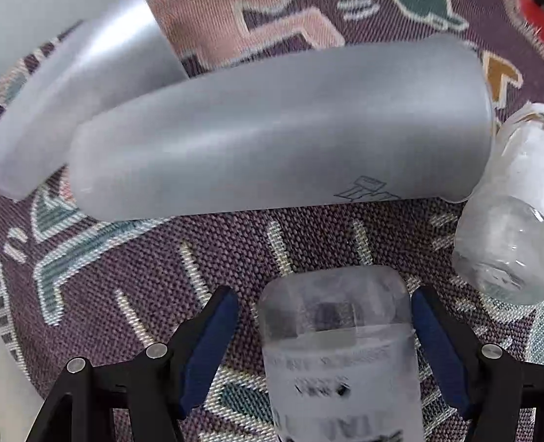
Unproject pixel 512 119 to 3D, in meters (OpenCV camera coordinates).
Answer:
(0.136, -0.059, 0.126)

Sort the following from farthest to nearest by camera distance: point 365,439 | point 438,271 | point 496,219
1. point 438,271
2. point 496,219
3. point 365,439

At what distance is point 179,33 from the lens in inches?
7.58

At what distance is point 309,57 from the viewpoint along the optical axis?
10.5 cm

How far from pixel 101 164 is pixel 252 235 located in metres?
0.084

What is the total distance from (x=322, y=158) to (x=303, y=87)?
0.089 ft

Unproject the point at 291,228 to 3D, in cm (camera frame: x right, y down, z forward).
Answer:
(1.0, 0.4, 15.7)

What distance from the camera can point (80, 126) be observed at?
123 millimetres

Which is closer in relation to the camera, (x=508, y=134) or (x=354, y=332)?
(x=354, y=332)

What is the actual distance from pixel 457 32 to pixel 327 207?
0.219 meters

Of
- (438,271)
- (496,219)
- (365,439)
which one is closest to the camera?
(365,439)

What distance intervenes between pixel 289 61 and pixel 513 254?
12.4 cm

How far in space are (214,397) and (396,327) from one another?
10.2cm

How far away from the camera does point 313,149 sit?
107mm

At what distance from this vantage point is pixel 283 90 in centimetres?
10.3

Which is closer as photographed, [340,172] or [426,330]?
[426,330]

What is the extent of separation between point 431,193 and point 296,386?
0.098 meters

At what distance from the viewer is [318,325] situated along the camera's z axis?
0.092m

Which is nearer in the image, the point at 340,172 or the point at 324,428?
the point at 324,428

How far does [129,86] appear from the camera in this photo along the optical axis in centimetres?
12.7

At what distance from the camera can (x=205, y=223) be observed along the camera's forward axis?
160 mm

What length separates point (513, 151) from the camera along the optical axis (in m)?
0.112

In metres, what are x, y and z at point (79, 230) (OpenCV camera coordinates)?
(-0.122, 0.007, 0.161)
